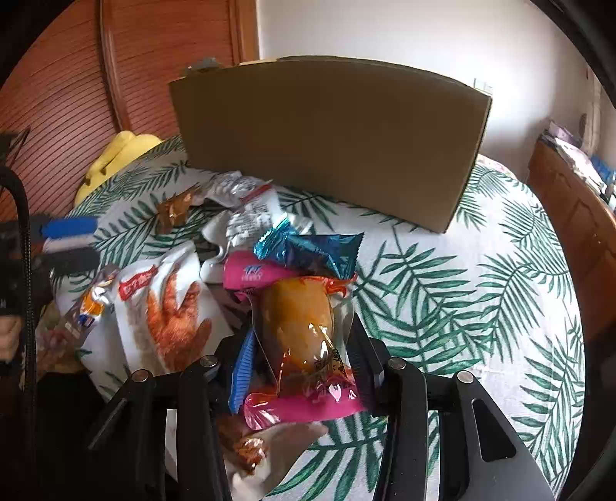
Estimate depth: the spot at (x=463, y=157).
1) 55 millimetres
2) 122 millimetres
2
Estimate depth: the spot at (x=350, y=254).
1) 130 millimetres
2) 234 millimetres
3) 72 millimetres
1
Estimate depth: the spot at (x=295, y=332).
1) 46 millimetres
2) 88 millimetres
2
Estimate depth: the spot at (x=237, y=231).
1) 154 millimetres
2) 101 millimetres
1
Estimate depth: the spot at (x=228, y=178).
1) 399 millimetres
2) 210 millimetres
2
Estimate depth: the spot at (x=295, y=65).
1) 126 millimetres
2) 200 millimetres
1
